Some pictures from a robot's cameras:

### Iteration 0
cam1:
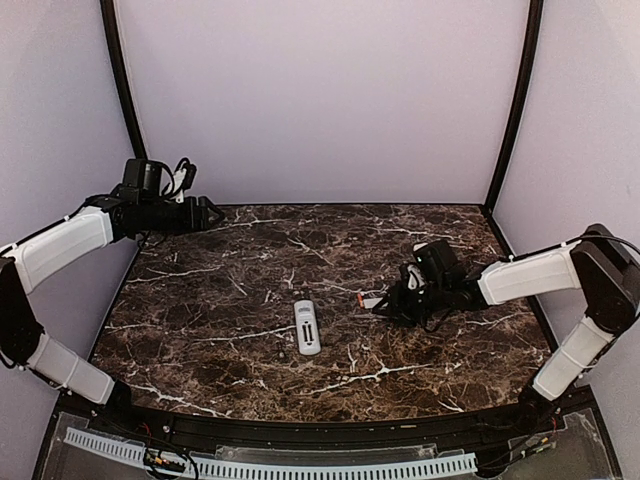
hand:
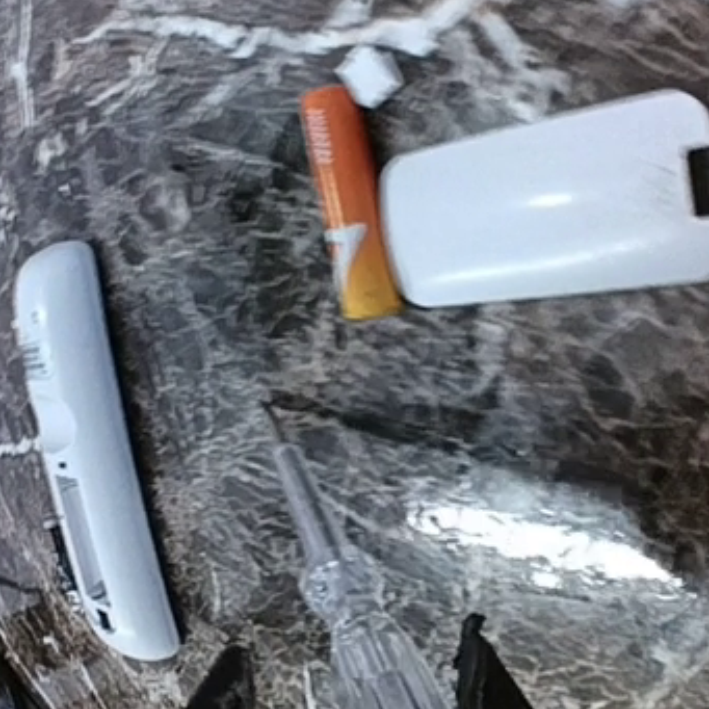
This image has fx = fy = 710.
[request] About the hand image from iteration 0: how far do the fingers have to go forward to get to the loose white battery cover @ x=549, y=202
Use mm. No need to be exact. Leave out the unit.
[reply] 41
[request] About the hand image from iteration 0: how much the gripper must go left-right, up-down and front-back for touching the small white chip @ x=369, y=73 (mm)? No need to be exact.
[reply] right 2, then up 73, then forward 69

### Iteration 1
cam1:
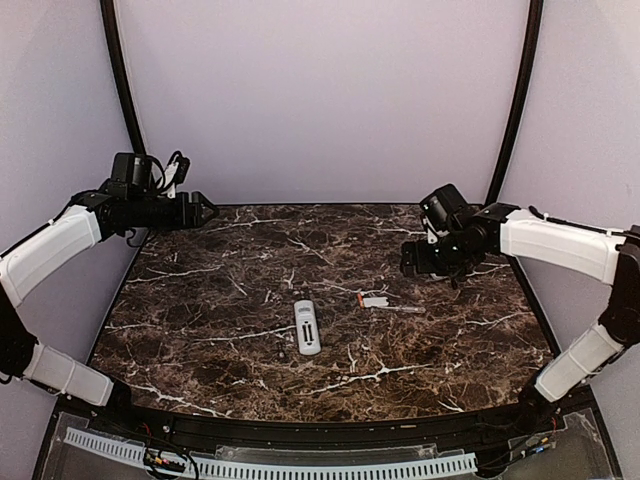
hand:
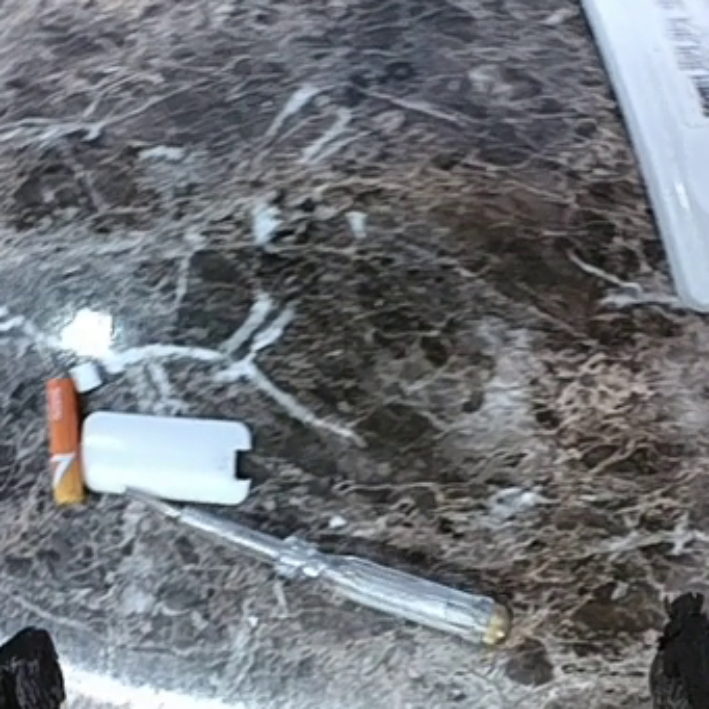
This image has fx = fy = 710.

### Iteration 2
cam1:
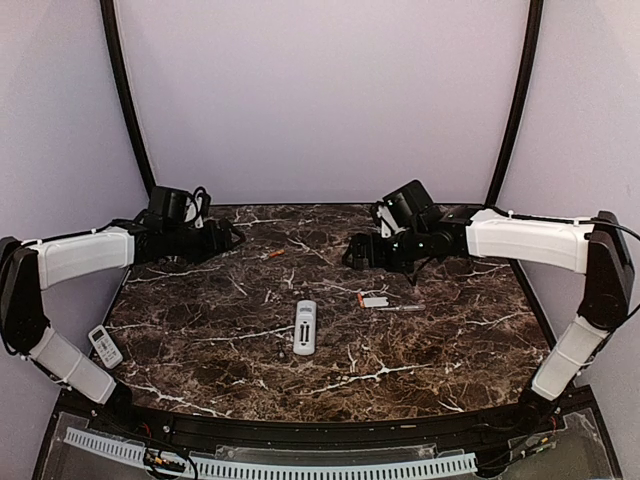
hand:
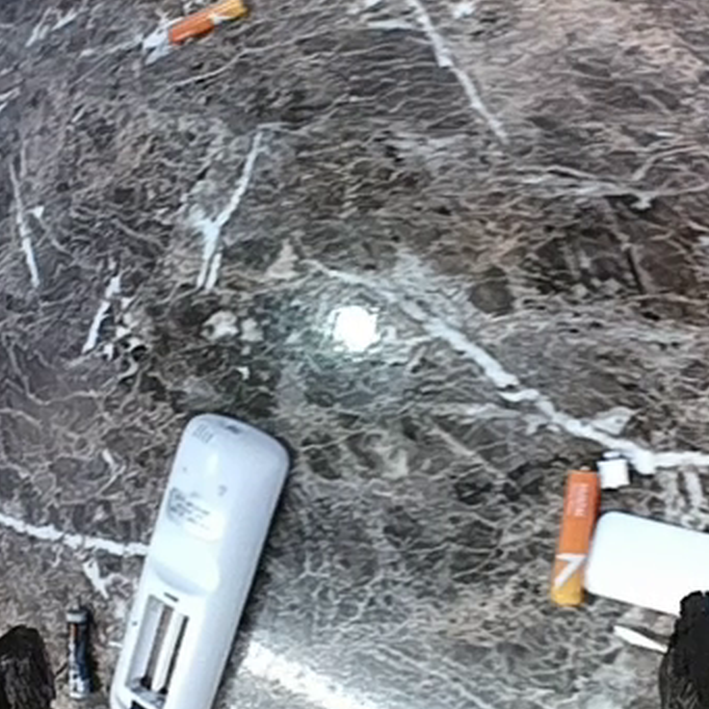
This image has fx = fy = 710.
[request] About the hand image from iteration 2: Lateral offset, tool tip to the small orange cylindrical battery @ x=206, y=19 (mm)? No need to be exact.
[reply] left 71
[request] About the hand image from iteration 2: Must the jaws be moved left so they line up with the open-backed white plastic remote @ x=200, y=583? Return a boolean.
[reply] true
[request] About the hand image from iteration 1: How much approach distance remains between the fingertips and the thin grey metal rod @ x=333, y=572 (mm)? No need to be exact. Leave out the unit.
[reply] 99
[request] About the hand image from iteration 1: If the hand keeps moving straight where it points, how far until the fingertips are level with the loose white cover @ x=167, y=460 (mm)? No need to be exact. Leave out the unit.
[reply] 121
